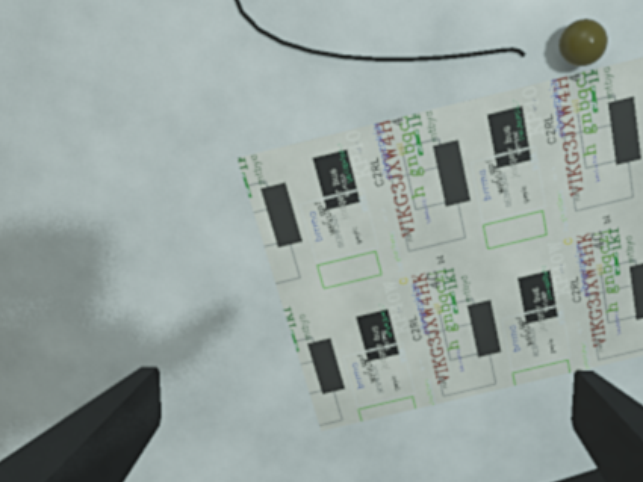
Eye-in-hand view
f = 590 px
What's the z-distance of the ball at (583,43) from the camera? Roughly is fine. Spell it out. thirty-three centimetres
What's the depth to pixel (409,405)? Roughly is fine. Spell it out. forty-four centimetres
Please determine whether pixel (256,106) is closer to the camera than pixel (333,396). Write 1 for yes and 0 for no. 1
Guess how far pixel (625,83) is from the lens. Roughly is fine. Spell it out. thirty-six centimetres
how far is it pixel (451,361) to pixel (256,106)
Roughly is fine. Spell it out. twenty-two centimetres
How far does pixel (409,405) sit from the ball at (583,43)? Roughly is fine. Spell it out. twenty-seven centimetres
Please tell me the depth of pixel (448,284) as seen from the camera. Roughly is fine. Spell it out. forty-one centimetres
